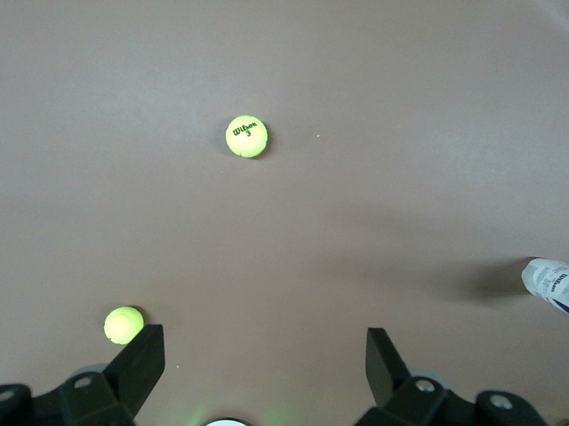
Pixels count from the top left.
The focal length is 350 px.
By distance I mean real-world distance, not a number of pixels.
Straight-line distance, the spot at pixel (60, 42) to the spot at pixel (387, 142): 59.6 centimetres.
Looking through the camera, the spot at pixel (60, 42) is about 59.1 centimetres away.
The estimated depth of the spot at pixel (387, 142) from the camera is 61.0 centimetres.
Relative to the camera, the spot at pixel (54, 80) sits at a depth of 60.2 centimetres.
